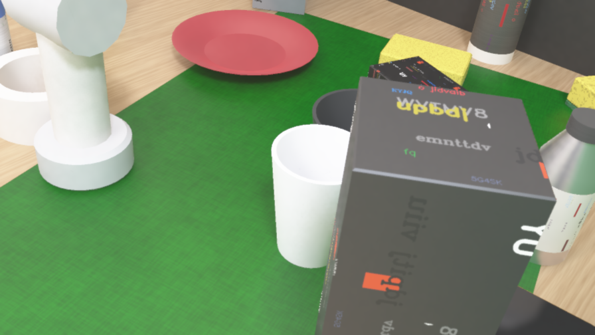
Can you tell how far the bottle near [568, 185] is from the camera? Use mm. Answer: 452 mm
Now determine: the cup near [305, 197] or the plate near [244, 42], which is farther from the camera? Answer: the plate
Estimate, in the real 3D scene, the distance from the bottle near [568, 185] to the plate near [244, 42]. Use mm. Answer: 447 mm
Is the spot at pixel [571, 74] in excess of 500 mm from the lens? (Y/N) Answer: Y
What's the as-the-crow-flies distance from the cup near [305, 197] to the spot at pixel [571, 74]? Use mm. Answer: 534 mm
